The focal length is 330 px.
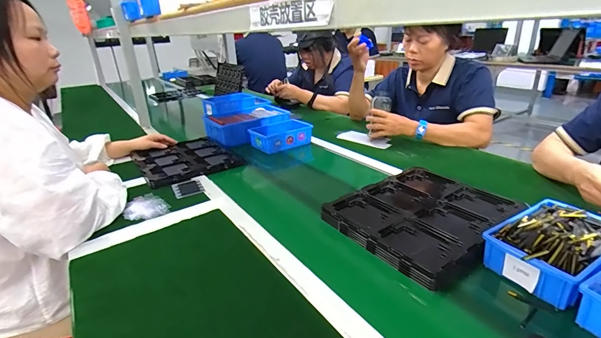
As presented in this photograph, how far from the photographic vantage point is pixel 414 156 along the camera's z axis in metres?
1.051

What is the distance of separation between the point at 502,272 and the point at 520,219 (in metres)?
0.115

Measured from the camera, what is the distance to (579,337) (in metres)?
0.464

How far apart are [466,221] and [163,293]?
22.49 inches

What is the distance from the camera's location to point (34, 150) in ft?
2.144

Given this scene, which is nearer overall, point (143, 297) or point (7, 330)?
point (143, 297)

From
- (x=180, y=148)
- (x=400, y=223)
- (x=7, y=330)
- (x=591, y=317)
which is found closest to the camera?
(x=591, y=317)

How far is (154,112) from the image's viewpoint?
2464 millimetres

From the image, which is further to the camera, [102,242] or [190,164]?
[190,164]

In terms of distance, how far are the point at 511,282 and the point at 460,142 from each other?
650 mm

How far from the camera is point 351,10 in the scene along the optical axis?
1.193 ft

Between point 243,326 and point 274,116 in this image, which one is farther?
point 274,116

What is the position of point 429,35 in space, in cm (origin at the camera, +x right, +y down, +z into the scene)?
(46.7, -48.1, 120.5)

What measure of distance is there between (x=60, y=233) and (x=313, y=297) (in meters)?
0.508

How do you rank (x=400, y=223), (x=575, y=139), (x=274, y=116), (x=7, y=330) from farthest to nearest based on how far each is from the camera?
1. (x=274, y=116)
2. (x=575, y=139)
3. (x=7, y=330)
4. (x=400, y=223)

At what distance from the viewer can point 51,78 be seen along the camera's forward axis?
0.797 m

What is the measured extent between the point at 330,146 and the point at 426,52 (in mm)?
500

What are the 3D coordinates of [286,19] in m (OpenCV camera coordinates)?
(-0.020, -0.211, 0.472)

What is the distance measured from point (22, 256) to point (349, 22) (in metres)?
0.816

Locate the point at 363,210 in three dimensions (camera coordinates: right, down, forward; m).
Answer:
(0.136, 0.089, 0.718)

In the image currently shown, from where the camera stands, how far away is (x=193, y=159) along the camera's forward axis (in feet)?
3.555

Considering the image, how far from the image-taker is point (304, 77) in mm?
1913

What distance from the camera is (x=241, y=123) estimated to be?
121.5 centimetres
